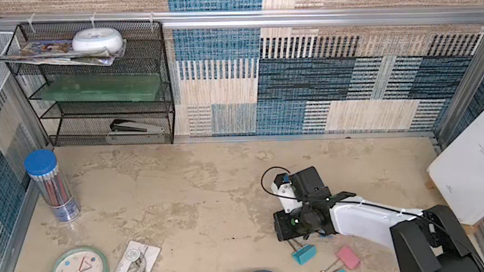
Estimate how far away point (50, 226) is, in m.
1.043
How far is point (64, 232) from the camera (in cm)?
103.8
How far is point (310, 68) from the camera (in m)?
1.098
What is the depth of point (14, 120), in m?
1.123
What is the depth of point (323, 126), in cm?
125.1
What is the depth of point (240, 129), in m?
1.248
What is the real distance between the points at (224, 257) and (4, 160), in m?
0.614
